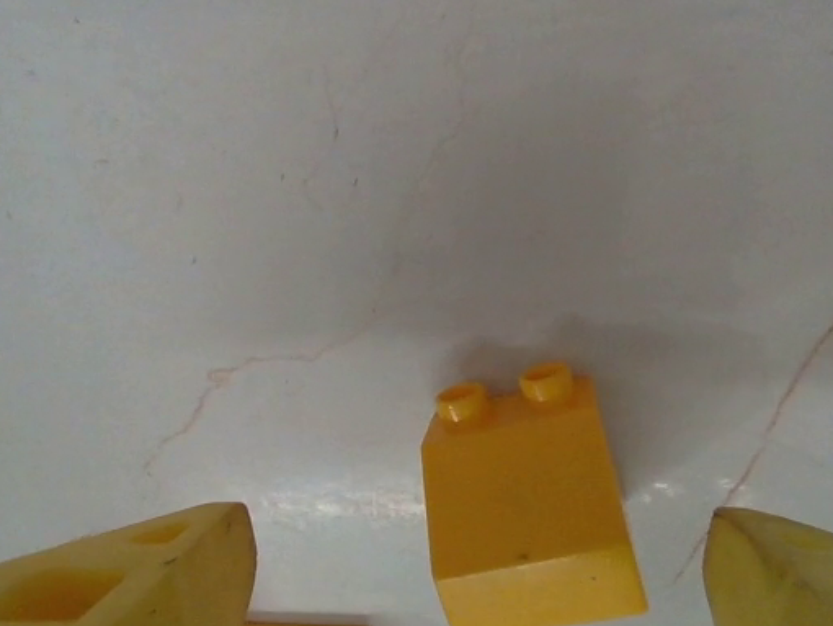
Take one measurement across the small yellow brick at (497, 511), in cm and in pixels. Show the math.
True size ≈ 3.2 cm
Endpoints: (428, 528), (617, 483)
Size in pixels = √((617 - 428)² + (528 - 483)²) = 194 px
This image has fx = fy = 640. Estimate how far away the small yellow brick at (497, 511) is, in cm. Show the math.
Distance = focal length · true size / size in pixels = 640 · 3.2 / 194 = 10.6 cm
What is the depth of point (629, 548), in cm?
9.6
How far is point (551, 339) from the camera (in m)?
0.121
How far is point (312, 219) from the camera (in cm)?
12.1
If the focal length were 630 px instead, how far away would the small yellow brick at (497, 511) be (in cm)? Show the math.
Distance = focal length · true size / size in pixels = 630 · 3.2 / 194 = 10.4 cm
